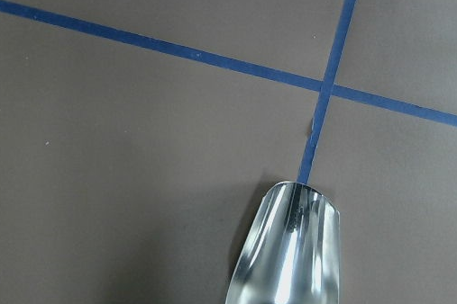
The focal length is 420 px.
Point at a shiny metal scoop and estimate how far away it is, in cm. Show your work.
Position in the image: (285, 277)
Edges: (241, 254), (339, 254)
Span in the image = 339 - 241 = 98 px
Real span ≈ 8.8 cm
Depth = focal length * real span / span in the image = 420 * 8.8 / 98 = 37.7 cm
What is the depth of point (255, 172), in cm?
37.1
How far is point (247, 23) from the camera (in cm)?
36.3
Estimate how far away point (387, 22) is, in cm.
37.3
